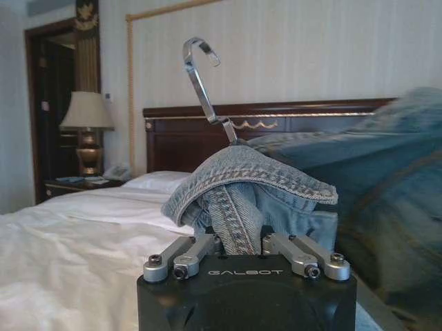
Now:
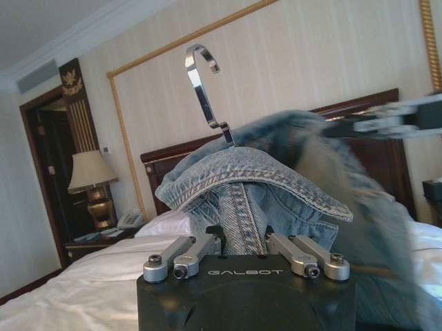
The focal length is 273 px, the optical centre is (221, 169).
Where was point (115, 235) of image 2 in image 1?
[100, 183]
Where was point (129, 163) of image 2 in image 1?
[129, 114]
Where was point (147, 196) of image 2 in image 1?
[140, 151]
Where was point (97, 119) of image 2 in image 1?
[105, 62]
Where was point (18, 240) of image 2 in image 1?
out of view
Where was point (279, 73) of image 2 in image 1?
[306, 56]
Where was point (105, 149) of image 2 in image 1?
[107, 95]
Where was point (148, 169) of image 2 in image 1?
[148, 125]
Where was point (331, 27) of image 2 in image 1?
[372, 19]
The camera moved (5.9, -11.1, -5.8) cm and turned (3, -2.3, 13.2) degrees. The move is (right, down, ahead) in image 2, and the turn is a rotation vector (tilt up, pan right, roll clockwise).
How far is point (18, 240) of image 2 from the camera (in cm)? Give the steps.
Match in image 1: out of view, so can't triangulate
Estimated depth ≈ 305.2 cm
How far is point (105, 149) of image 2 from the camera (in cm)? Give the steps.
Match in image 1: (107, 95)
Lens distortion: small
Without the rotation = (107, 95) rotated by (-3, 2.3, -13.2) degrees = (109, 137)
Disparity in y = 137 - 149 = -12 px
Pixels from centre = 137 - 169 = -32 px
Depth = (focal length * move down - pixels from centre * move ahead) / disparity = (273 * (-11.1) - (-32) * (-5.8)) / (-12) = (-3030.3 - 185.6) / (-12) = -3215.9 / (-12) = 268.0 cm
